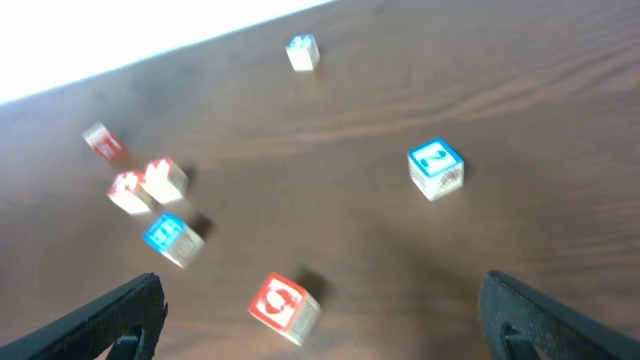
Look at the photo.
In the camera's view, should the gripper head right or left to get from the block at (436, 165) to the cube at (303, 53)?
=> left
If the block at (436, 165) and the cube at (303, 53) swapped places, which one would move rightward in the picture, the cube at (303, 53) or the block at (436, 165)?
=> the cube
